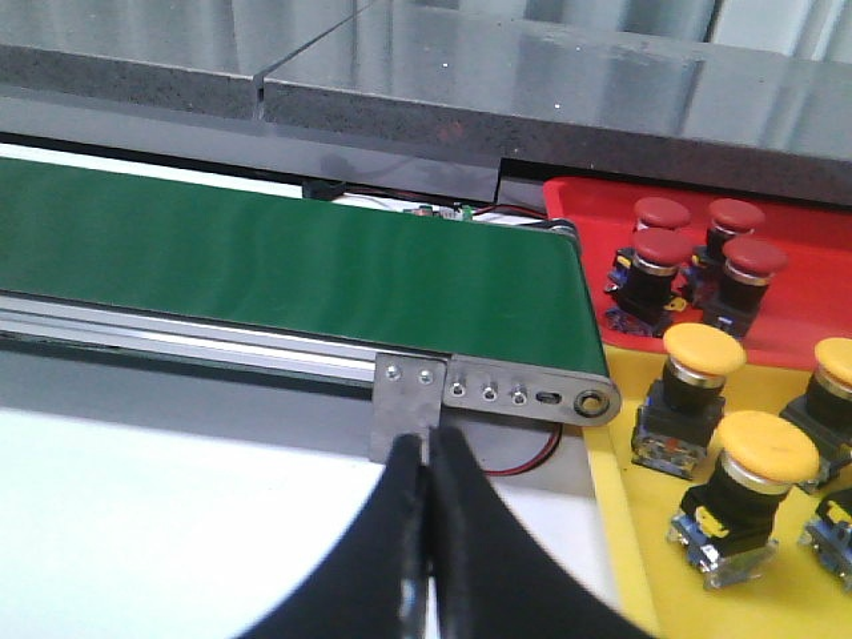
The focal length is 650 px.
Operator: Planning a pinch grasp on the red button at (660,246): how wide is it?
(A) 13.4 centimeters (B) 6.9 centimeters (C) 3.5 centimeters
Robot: (C)
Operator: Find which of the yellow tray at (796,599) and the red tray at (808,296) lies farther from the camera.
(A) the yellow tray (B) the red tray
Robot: (B)
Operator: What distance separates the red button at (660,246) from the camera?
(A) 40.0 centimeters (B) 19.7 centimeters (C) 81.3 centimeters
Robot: (A)
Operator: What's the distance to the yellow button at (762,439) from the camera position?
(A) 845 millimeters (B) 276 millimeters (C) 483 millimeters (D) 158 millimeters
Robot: (B)
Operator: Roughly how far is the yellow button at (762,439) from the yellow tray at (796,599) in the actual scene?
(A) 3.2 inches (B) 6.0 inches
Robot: (A)
